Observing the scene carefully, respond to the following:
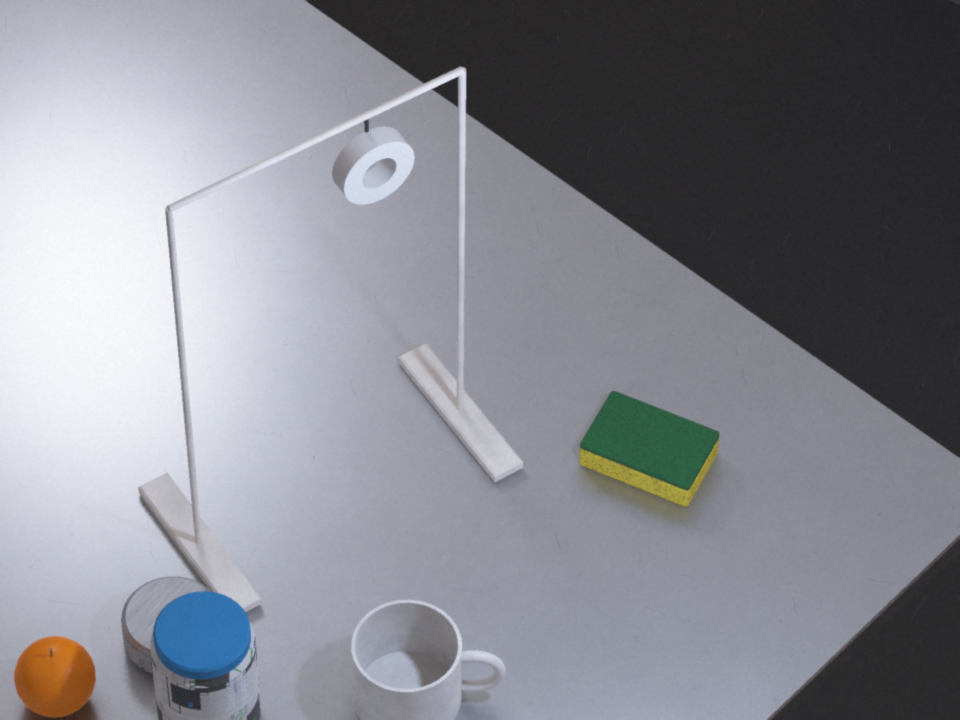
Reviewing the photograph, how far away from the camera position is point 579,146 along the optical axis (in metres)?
4.43

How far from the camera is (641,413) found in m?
3.27

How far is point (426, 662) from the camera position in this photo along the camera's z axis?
313.9cm

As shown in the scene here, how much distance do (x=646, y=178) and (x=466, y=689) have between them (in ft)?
4.59

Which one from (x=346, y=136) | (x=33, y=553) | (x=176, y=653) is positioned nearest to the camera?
(x=176, y=653)

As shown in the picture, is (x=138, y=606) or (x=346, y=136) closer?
(x=138, y=606)

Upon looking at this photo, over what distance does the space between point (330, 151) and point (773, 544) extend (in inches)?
23.76

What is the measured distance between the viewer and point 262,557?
321.0 cm

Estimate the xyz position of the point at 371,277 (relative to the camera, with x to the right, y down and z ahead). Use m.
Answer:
(-0.100, -0.076, 3.405)

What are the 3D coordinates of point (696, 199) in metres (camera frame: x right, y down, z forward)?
(0.257, -0.190, 4.377)

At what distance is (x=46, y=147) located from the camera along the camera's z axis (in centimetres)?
350.1

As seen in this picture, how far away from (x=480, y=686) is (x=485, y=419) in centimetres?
29.1

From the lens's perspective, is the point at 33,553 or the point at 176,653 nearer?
the point at 176,653

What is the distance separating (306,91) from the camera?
3.55m

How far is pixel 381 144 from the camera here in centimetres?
292.4

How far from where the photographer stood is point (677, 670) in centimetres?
314.1

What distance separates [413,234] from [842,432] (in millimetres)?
448
